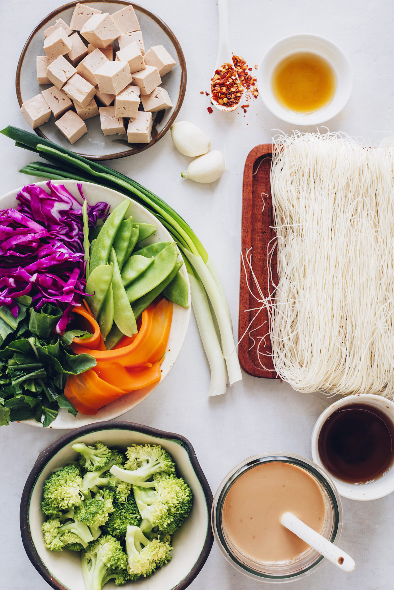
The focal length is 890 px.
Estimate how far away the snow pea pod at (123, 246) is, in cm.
70.6
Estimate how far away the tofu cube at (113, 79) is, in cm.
72.9
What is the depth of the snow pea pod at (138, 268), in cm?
70.5
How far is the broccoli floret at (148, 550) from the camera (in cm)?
69.2
